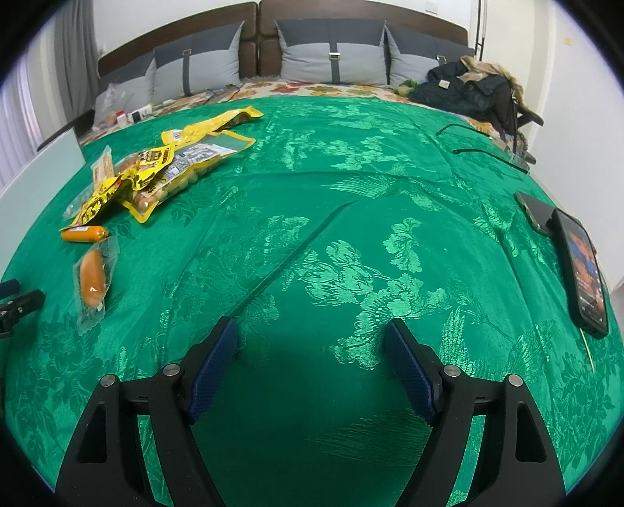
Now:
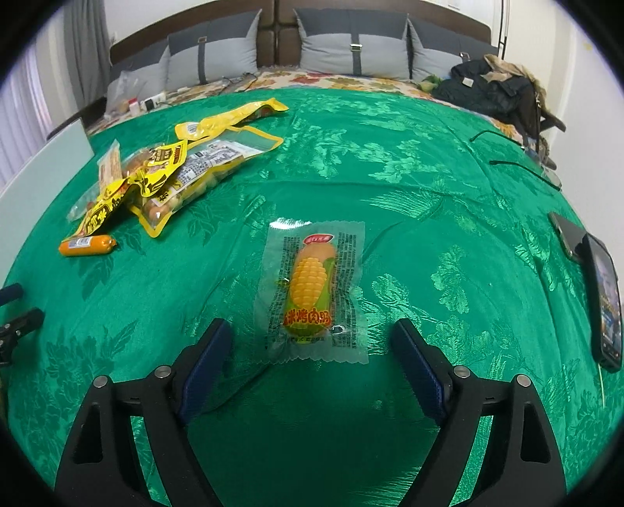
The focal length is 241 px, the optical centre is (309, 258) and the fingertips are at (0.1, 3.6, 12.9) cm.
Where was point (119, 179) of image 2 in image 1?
[112, 177]
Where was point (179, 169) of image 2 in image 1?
[165, 167]
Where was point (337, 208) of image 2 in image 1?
[299, 192]
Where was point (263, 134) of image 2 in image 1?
[239, 137]
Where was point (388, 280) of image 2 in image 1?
[342, 245]
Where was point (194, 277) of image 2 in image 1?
[175, 252]
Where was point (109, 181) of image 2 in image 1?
[103, 180]
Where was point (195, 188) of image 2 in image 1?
[179, 182]
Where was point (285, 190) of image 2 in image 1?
[256, 181]
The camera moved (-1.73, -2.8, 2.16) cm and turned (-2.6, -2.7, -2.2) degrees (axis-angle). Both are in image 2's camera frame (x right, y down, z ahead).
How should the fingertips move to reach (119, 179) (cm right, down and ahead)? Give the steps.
Match in image 1: (112, 177)
Lens distortion: too large to triangulate
Estimated depth ~ 18.5 cm
Right of the camera ~ -20.0 cm
Down from the camera ~ -8.2 cm
From the fingertips = (right, down, depth) - fingertips = (-20.0, -8.2, 18.5) - (0.1, 3.6, 12.9) = (-20.1, -11.8, 5.6) cm
Would the fingertips close on that exact spot? no
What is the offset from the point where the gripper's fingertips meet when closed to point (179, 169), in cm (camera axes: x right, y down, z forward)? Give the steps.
Match in image 1: (165, 167)
Lens distortion: too large to triangulate
Estimated depth ~ 18.1 cm
Right of the camera ~ -11.5 cm
Down from the camera ~ -7.9 cm
From the fingertips = (right, down, depth) - fingertips = (-11.5, -7.9, 18.1) - (0.1, 3.6, 12.9) = (-11.6, -11.5, 5.2) cm
Would the fingertips close on that exact spot? no
